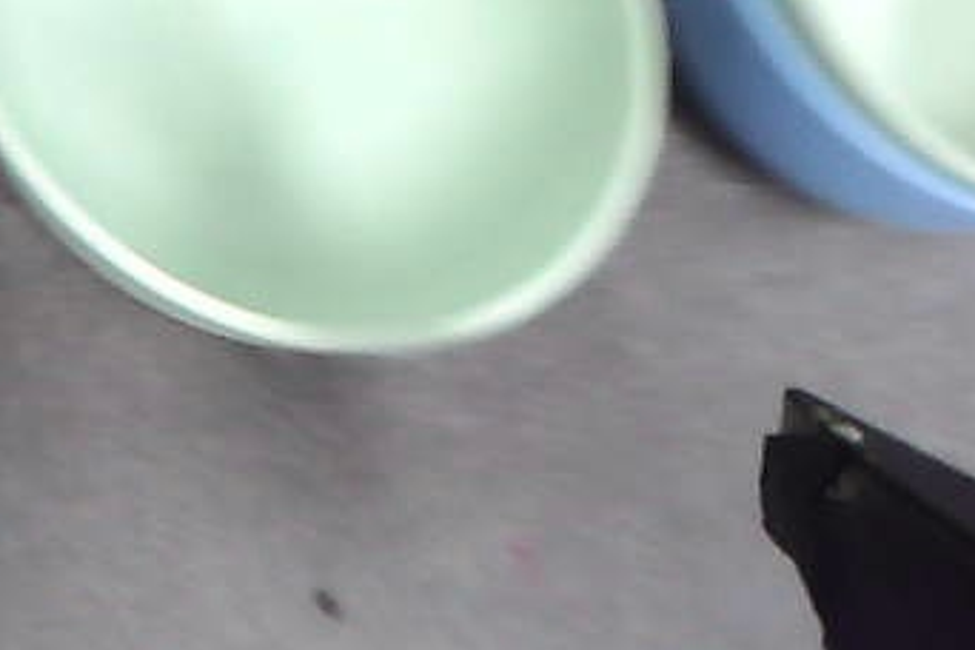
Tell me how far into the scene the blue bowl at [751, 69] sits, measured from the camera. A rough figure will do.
~290mm.
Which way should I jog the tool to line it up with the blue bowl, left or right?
Right.
